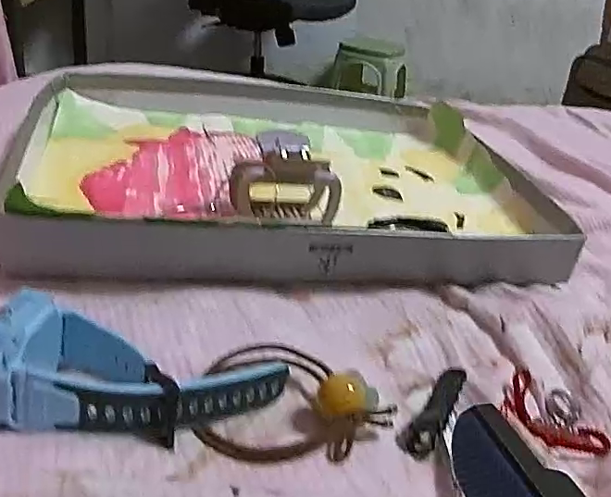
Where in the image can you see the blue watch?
(63, 377)

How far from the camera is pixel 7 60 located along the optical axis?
889mm

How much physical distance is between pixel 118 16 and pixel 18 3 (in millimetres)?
1185

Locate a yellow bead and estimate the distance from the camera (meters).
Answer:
(341, 395), 0.201 meters

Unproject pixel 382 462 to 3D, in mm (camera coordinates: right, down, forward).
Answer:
(30, 78, 200)

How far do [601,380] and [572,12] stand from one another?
8.915ft

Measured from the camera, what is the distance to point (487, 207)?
0.42m

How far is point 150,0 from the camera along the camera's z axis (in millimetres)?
1980

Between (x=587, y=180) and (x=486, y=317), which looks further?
(x=587, y=180)

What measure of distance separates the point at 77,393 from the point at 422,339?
168 mm

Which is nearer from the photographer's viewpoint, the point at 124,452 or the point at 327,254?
the point at 124,452

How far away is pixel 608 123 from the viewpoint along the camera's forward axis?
2.289ft

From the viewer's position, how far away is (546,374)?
0.26 metres

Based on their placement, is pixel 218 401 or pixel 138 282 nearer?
pixel 218 401

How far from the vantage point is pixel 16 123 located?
42.6 centimetres

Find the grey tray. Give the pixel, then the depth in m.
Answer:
(285,256), 0.280 m

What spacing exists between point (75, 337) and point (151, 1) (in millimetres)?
2083

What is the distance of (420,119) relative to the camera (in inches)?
21.07

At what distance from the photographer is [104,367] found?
0.682 feet

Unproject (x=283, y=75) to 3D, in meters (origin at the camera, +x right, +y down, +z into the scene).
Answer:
(-0.077, -0.704, 2.254)
